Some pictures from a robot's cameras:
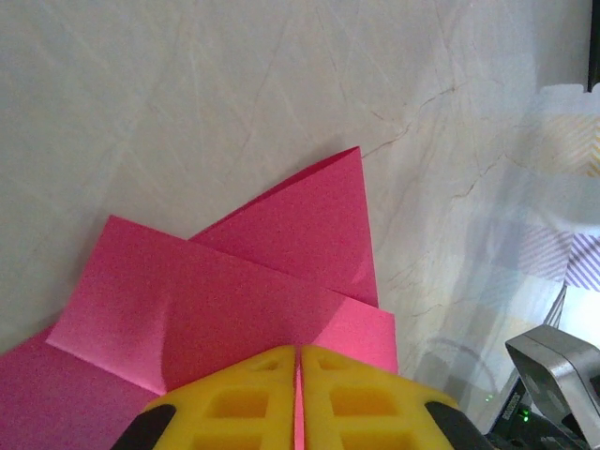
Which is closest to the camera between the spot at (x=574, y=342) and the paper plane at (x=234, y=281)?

The paper plane at (x=234, y=281)

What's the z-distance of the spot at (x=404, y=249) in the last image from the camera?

About 13.3 cm

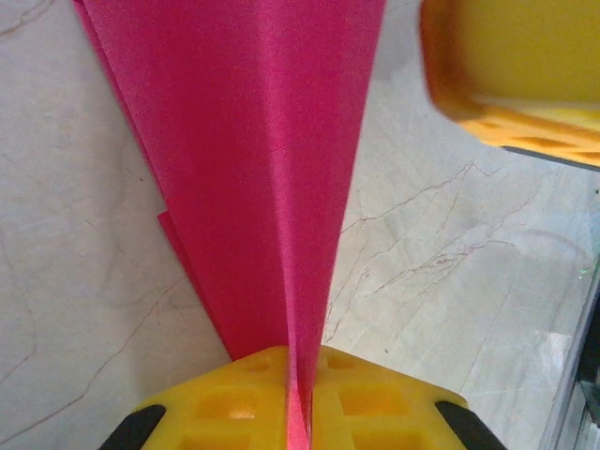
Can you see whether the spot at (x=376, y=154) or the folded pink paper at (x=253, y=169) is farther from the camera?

The spot at (x=376, y=154)

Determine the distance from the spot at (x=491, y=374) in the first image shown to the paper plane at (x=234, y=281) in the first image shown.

About 29.7 cm

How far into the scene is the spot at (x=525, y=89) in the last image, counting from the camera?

About 3.7 cm

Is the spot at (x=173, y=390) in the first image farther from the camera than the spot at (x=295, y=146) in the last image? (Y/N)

N

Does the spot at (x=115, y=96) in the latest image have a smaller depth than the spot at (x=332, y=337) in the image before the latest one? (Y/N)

Y

